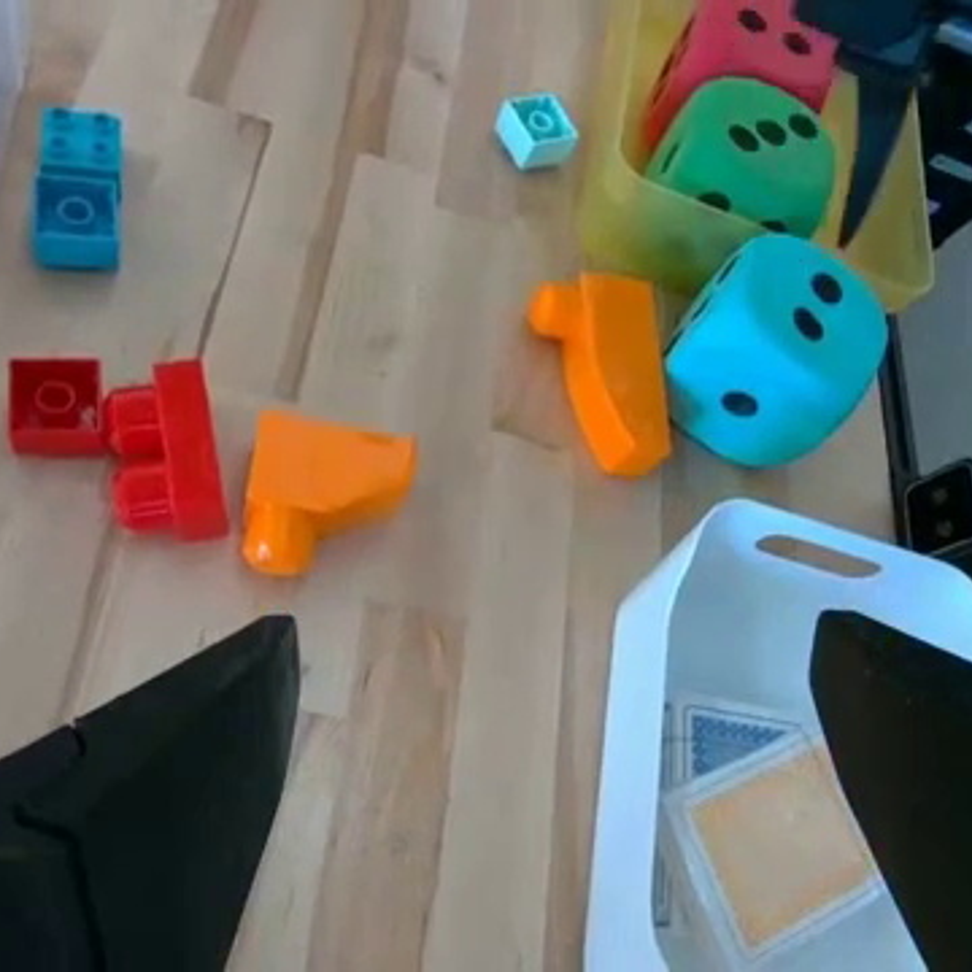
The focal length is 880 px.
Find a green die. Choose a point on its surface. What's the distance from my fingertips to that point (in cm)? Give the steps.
Where the fingertips would meet: pixel (564, 647), depth ~ 11.0 cm
Green die: pixel (749, 149), depth ~ 42.8 cm
Forward = object depth - fingertip depth = 42.8 - 11.0 = 31.8 cm
Right of the fingertips ~ 12.1 cm
Down from the fingertips ~ -18.8 cm
Total distance = sqrt(forward**2 + right**2 + down**2) = sqrt(31.8**2 + 12.1**2 + (-18.8)**2) = 38.9 cm
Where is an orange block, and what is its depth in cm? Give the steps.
Location: (333, 471)
Edge pixels: (246, 488), (392, 512)
Size in the image = sqrt((392 - 246)**2 + (512 - 488)**2) = 148 px
Real size ~ 6.0 cm
Depth = focal length * real size / size in the image = 880 * 6.0 / 148 = 35.7 cm
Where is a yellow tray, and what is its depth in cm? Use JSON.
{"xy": [657, 238], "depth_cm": 44.1}
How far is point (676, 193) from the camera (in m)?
0.435
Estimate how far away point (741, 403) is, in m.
0.416
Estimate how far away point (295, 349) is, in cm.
39.1
